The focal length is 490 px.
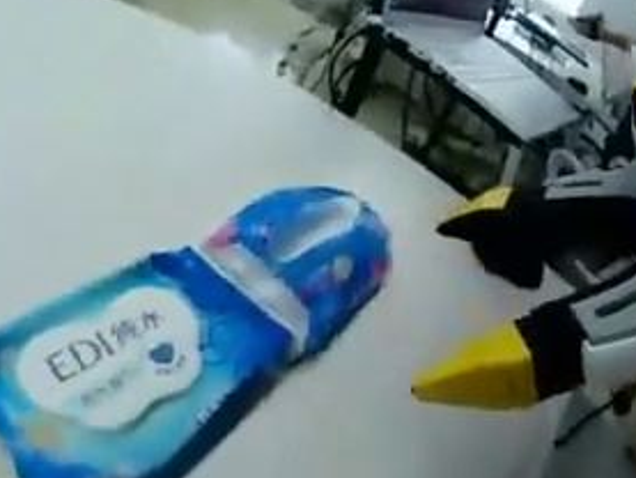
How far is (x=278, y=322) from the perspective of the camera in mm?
301

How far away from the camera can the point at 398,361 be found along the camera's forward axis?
0.359 meters

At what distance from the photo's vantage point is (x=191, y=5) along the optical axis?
117.81 inches

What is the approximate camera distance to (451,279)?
0.454m

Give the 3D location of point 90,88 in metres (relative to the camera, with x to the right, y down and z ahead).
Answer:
(-0.246, -0.179, 0.488)

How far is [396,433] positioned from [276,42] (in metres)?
2.910

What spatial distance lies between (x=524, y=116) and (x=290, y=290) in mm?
460

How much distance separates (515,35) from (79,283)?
70.76 inches

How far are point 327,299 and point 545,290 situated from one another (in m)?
0.317

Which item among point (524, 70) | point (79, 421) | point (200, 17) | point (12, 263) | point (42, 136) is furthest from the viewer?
point (200, 17)

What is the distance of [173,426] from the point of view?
0.230 m

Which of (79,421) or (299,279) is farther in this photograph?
(299,279)

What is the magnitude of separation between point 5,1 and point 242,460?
2.706 ft

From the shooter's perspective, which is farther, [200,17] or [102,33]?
[200,17]

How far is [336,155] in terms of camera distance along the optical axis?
53.6cm

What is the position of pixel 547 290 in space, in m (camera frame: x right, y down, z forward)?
(0.267, 0.048, 0.512)

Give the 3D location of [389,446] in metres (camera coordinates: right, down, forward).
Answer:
(0.053, 0.136, 0.304)

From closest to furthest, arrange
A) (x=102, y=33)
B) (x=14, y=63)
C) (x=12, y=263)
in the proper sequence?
(x=12, y=263), (x=14, y=63), (x=102, y=33)

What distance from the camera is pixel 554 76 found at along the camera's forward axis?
156.2 cm

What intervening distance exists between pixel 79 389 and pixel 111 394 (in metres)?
0.017

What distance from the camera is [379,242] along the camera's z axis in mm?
373

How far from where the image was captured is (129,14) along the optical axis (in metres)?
0.681
